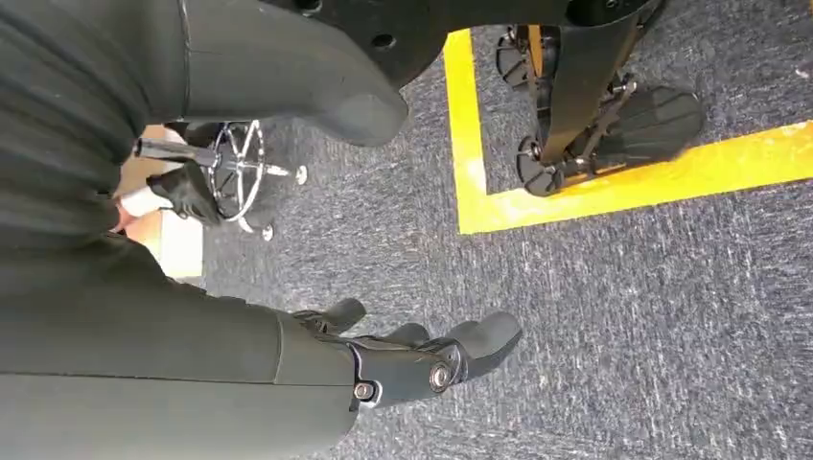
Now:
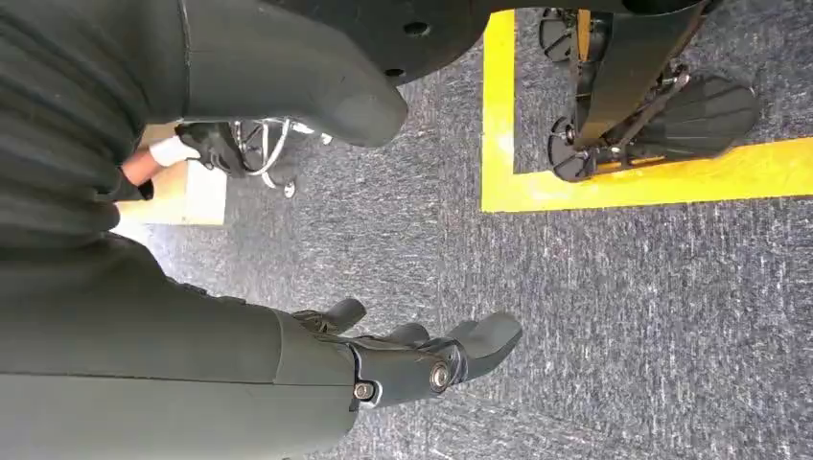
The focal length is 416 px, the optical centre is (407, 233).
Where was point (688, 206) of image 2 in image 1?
[654, 208]
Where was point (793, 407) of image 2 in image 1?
[780, 391]
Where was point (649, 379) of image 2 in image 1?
[642, 381]
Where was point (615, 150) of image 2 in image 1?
[579, 162]
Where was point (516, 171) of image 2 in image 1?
[489, 191]
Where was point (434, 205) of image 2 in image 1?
[413, 233]
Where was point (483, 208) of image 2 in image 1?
[462, 231]
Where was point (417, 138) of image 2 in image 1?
[391, 170]
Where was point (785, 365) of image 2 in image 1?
[767, 350]
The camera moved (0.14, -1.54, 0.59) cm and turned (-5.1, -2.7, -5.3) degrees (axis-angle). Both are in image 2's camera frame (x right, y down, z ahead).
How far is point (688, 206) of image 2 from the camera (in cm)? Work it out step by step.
Same point in image 1: (654, 208)
Lens distortion: small
With the camera's turn undone = (654, 208) rotated by (5.1, 2.7, 5.3) degrees = (686, 194)
Disparity in y = 194 − 206 = -12 px
Pixels from centre = 194 − 233 = -39 px
Depth = (focal length × move down − pixels from centre × move ahead) ÷ disparity = (416 × (-1.54) − (-39) × 0.59) ÷ (-12) = (-640.64 − (-23.01)) ÷ (-12) = -617.63 ÷ (-12) = 51.5 cm
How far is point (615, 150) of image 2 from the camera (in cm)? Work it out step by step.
Same point in image 1: (579, 162)
Lens distortion: small
With the camera's turn undone = (579, 162) rotated by (5.1, 2.7, 5.3) degrees = (614, 139)
Disparity in y = 139 − 150 = -11 px
Pixels from centre = 139 − 233 = -94 px
Depth = (focal length × move down − pixels from centre × move ahead) ÷ disparity = (416 × (-1.54) − (-94) × 0.59) ÷ (-11) = (-640.64 − (-55.46)) ÷ (-11) = -585.18 ÷ (-11) = 53.2 cm
